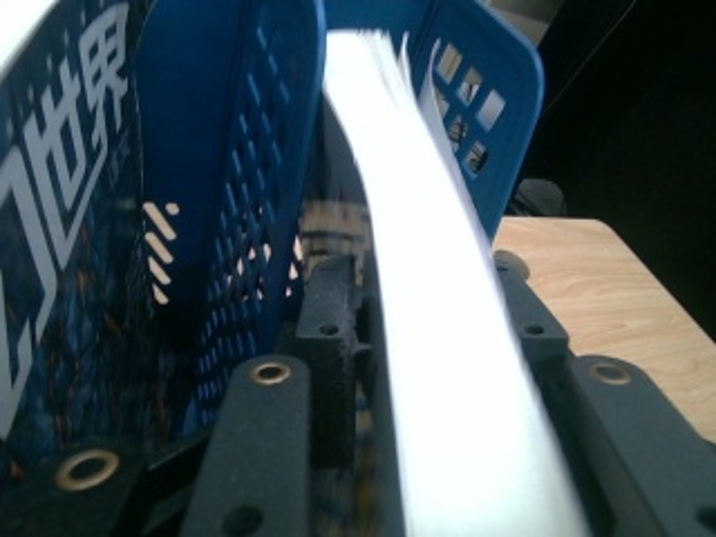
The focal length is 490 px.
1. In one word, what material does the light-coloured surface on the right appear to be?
Wood
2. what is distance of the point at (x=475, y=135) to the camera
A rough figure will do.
Approx. 20 centimetres
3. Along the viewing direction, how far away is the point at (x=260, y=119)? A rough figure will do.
Approx. 18 centimetres
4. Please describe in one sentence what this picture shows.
A dark gripper is positioned around a white-edged, book-like object in front of a perforated blue plastic holder, with a dark cover bearing large white characters on the left and a light wood-grain surface on the right.
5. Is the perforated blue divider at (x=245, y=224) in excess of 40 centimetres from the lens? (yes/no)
No
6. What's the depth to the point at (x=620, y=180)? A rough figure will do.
Approx. 150 centimetres
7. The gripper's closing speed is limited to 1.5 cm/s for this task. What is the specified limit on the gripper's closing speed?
1.5 cm/s
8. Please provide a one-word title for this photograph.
Gripping
